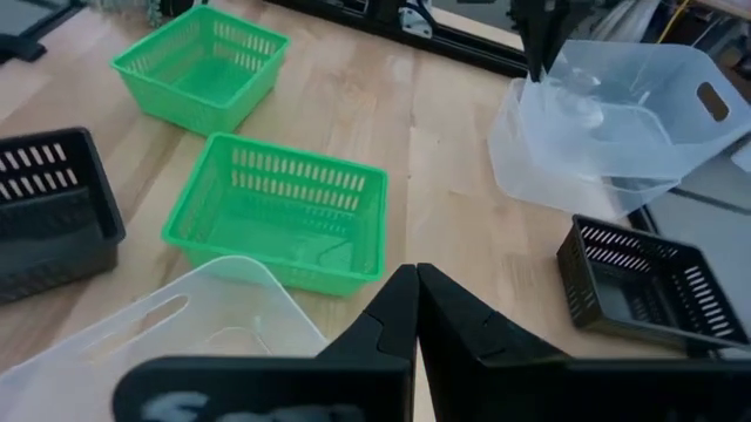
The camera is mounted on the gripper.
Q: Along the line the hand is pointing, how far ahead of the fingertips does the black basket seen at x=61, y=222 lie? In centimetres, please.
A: 17.1 centimetres
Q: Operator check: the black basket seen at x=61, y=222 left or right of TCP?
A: left
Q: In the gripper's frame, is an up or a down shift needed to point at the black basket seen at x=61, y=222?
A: down
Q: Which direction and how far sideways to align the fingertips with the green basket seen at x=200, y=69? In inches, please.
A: 8.5 inches to the left
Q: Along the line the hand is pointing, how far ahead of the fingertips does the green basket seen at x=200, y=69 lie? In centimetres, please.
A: 37.3 centimetres
